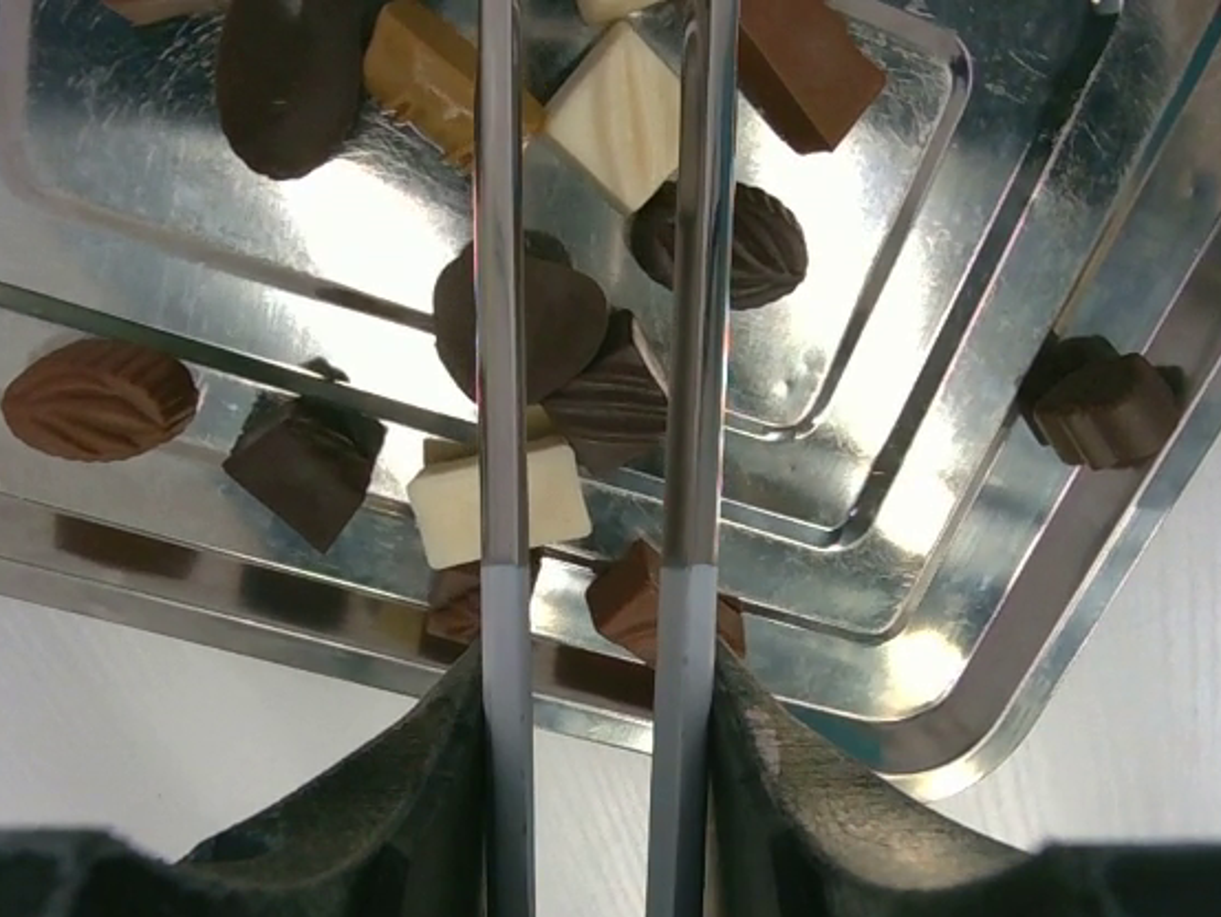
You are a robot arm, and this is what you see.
Does dragging the tray at column 1094, row 164 rightward take it away from the middle of the image?
yes
If the photo were rotated 180 degrees, which side would the tray at column 1094, row 164 end up on, right or left?
left
